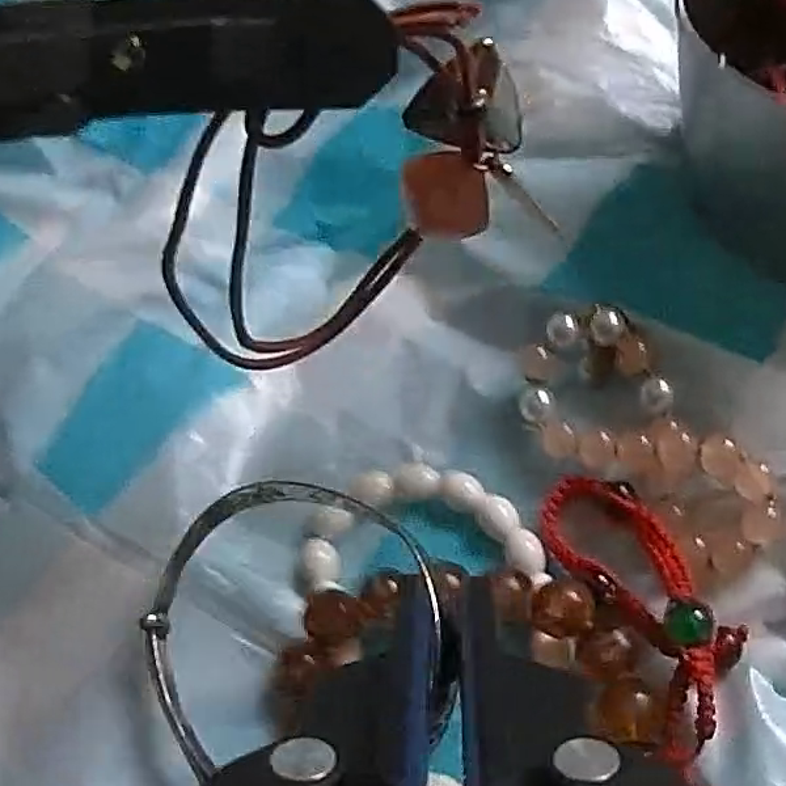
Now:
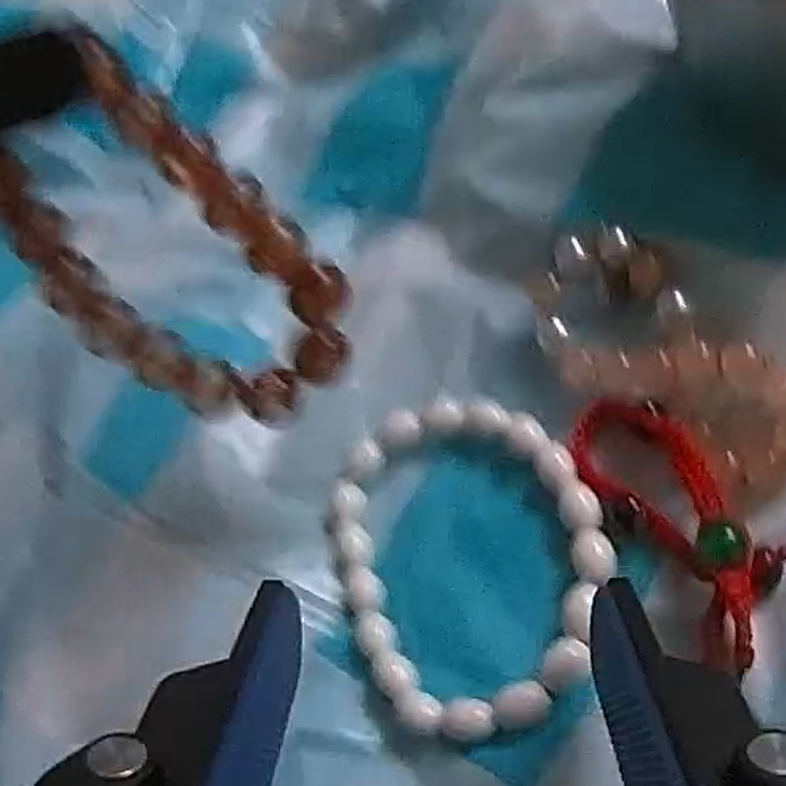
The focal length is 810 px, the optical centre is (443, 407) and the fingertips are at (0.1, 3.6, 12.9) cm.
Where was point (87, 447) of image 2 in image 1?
[40, 450]
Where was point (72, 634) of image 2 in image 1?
[15, 642]
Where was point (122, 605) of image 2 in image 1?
[72, 619]
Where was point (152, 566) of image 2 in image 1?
[107, 584]
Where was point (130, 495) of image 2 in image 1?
[86, 507]
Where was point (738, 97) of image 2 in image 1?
[737, 195]
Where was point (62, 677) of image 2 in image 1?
[2, 685]
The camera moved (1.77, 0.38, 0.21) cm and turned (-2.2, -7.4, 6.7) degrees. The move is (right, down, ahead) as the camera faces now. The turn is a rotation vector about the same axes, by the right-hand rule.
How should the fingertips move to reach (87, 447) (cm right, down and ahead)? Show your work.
Same point in image 1: (40, 450)
Lens distortion: too large to triangulate
Depth by eye ≈ 20.1 cm
Right of the camera ≈ -9.5 cm
Down from the camera ≈ 1.1 cm
From the fingertips = (right, down, depth) − fingertips = (-9.5, 1.1, 20.1) − (0.1, 3.6, 12.9) = (-9.6, -2.5, 7.2) cm
Between the fingers? no
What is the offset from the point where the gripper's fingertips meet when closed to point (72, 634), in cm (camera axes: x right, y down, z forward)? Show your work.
Same point in image 1: (15, 642)
Lens distortion: too large to triangulate
Depth by eye ≈ 16.8 cm
Right of the camera ≈ -8.6 cm
Down from the camera ≈ 5.3 cm
From the fingertips = (right, down, depth) − fingertips = (-8.6, 5.3, 16.8) − (0.1, 3.6, 12.9) = (-8.7, 1.7, 3.9) cm
Between the fingers? no
